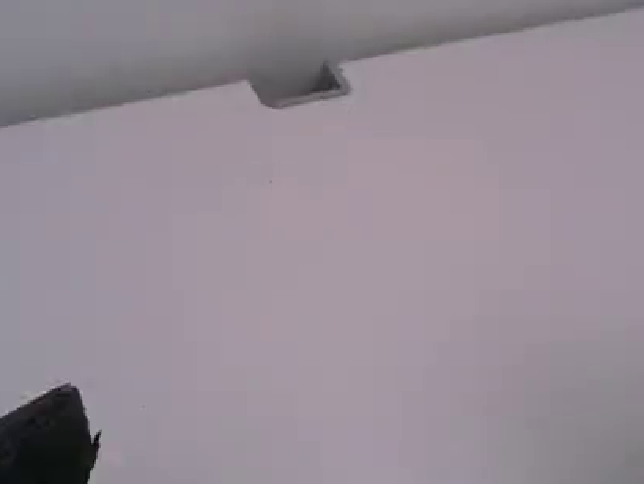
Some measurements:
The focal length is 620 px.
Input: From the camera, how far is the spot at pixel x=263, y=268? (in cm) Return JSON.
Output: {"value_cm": 33.7}
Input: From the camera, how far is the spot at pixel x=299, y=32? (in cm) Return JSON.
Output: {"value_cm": 43.6}
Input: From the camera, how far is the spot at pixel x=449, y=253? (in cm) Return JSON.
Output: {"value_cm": 36.1}
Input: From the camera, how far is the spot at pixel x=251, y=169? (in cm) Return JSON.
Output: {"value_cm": 37.6}
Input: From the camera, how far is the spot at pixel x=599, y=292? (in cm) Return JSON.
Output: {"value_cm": 36.1}
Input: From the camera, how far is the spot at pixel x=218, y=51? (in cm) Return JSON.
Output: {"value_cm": 41.9}
